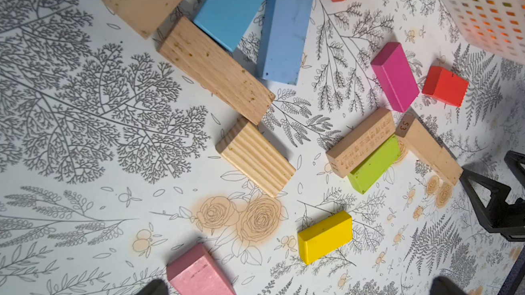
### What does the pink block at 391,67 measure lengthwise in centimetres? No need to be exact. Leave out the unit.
6

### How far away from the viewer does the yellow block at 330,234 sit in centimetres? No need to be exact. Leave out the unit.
26

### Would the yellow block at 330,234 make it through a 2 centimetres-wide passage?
no

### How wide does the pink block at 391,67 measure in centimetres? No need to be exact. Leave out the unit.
3

